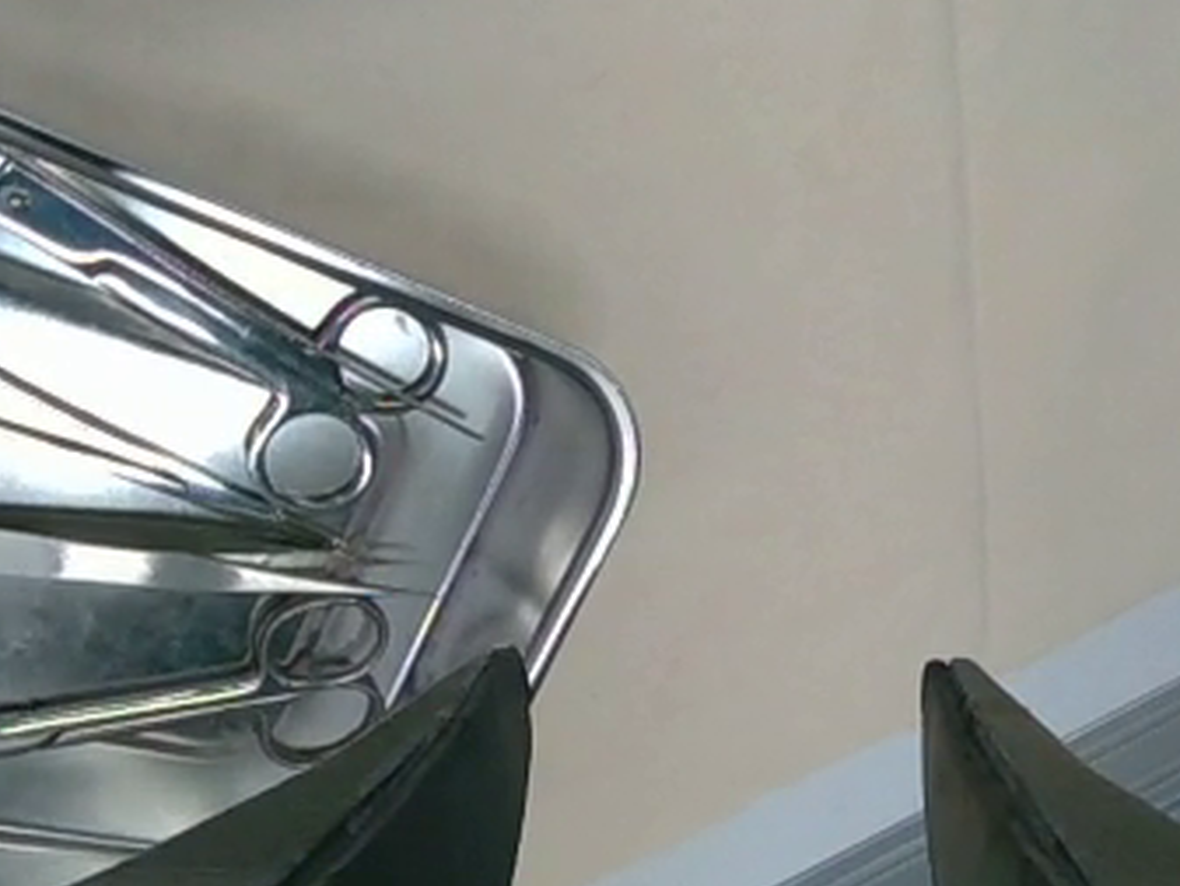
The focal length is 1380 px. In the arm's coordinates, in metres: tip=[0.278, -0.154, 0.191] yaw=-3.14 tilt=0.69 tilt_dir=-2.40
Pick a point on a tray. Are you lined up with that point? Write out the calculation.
Tray: at (141, 383)
Going straight down, the gripper lands at: (329, 296)
Error right in the picture ≈ -0.039 m
Error up in the picture ≈ -0.013 m
Picture right, in the arm's axes = (cos(yaw), sin(yaw)) = (cos(-3.14), sin(-3.14)) = (-1.000, -0.002)
Picture up, in the arm's axes = (-sin(yaw), cos(yaw)) = (0.002, -1.000)
Move = error right × picture right + error up × picture up = -0.039 × (-1.000, -0.002) + (-0.013) × (0.002, -1.000) = (0.039, 0.013) m
Goal = tip + move = (0.278, -0.154) + (0.039, 0.013) = (0.317, -0.141) m
Length of the move = √(0.039² + 0.013²) = 0.041 m
Lined up (within 0.02 m)? 0.041 ≥ 0.02, so no
